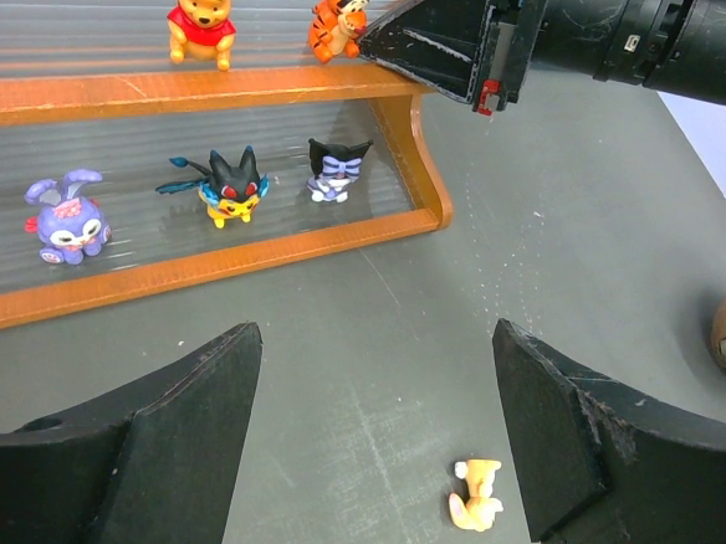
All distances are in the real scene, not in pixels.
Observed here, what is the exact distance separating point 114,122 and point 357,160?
0.653 ft

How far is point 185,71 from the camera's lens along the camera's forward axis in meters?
0.246

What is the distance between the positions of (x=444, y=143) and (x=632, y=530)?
1.543 feet

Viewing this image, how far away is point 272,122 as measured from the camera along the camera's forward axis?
441 millimetres

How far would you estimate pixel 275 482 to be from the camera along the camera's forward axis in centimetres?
33.0

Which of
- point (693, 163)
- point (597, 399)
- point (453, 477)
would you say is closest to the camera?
point (597, 399)

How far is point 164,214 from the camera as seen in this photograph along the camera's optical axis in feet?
1.225

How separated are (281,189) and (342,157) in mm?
75

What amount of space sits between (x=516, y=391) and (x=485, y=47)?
0.583 ft

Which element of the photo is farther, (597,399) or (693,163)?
(693,163)

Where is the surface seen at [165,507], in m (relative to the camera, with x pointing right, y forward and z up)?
(-0.035, 0.086, -0.042)

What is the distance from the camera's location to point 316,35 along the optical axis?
27.4 centimetres

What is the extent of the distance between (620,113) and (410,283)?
423mm

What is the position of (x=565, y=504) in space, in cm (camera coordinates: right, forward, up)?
(3.9, 9.1, -4.4)

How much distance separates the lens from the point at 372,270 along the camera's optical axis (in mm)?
418

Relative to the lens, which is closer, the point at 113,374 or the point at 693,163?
the point at 113,374

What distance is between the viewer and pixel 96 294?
318 mm

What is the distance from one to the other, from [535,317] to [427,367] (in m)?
0.128

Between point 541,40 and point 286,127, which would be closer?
point 541,40

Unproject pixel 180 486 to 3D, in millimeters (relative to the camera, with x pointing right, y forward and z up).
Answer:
(-35, 92, -41)

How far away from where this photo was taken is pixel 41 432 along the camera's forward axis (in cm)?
6.8

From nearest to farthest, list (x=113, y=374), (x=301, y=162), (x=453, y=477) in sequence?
(x=113, y=374)
(x=453, y=477)
(x=301, y=162)

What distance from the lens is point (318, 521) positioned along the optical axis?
0.329 meters
